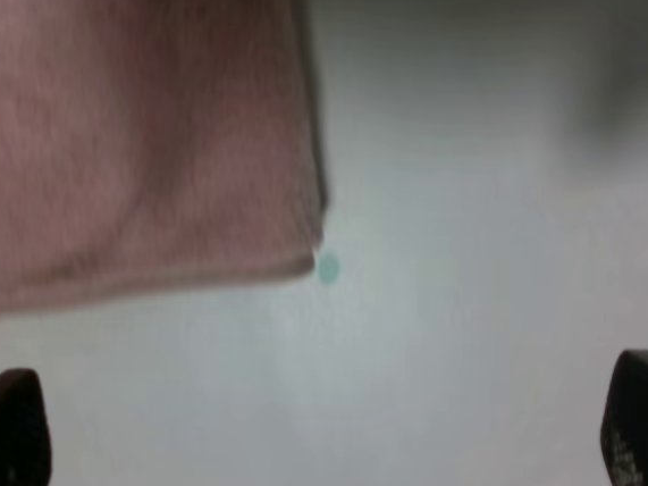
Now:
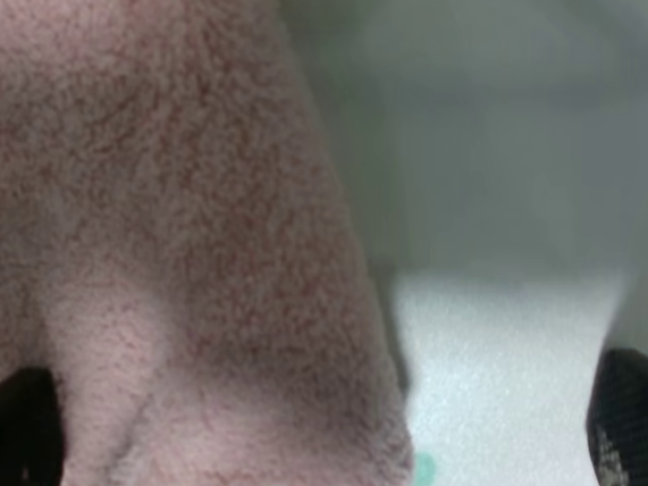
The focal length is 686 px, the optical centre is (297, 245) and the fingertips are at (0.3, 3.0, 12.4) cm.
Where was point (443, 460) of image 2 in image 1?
[347, 263]
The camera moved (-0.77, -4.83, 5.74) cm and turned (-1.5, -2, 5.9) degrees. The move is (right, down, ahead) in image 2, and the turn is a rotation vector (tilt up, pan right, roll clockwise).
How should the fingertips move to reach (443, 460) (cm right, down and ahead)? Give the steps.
Match in image 1: (347, 263)
Lens distortion: small
Without the rotation = (347, 263) rotated by (1.5, 2, -5.9) degrees = (372, 239)
Parallax in y = 239 - 460 = -221 px
Pixels from centre = 239 - 245 = -6 px
Depth = (focal length × move down - pixels from centre × move ahead) / parallax = (686 × (-4.83) - (-6) × 5.74) / (-221) = (-3313.38 - (-34.44)) / (-221) = -3278.94 / (-221) = 14.8 cm
Right of the camera = (x - centre x) × depth / focal length = (443 - 297) × 14.8 / 686 = 3.1 cm
Down from the camera = (y - centre y) × depth / focal length = (460 - 245) × 14.8 / 686 = 4.6 cm
Offset = (right, down, depth) - fingertips = (3.1, 4.6, 14.8) - (0.3, 3.0, 12.4) = (2.8, 1.6, 2.4) cm
Between the fingers? no
